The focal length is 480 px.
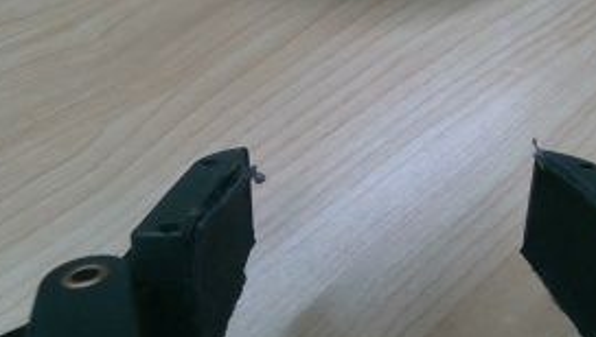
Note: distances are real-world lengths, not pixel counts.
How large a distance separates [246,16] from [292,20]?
0.019 m

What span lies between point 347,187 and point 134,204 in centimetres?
6.5

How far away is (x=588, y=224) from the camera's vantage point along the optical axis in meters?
0.074

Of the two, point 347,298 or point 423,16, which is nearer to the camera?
point 347,298

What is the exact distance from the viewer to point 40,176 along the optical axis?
0.163m

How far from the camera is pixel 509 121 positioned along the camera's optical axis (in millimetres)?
145

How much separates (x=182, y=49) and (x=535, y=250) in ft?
0.481

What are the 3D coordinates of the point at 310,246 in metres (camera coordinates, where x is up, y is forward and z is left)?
(-0.022, 0.135, -0.004)

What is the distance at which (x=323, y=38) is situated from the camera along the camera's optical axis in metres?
0.179

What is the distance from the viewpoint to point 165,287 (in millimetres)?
72

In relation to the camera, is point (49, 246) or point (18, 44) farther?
point (18, 44)

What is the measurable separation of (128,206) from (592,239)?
0.127m

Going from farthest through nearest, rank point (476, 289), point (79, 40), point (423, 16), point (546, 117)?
point (79, 40)
point (423, 16)
point (546, 117)
point (476, 289)

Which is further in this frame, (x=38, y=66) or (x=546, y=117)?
(x=38, y=66)

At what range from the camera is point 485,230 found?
0.128m

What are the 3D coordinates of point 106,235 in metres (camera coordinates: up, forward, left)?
(-0.020, 0.147, 0.056)

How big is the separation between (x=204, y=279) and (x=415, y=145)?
91 millimetres

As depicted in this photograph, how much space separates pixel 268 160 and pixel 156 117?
0.150 feet

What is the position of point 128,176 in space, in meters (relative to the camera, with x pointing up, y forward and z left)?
(-0.002, 0.158, 0.054)

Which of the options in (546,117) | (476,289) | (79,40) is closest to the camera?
(476,289)

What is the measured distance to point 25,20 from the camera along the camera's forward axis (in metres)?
0.211

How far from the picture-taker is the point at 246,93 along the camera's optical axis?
170 mm

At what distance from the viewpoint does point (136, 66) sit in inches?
7.29
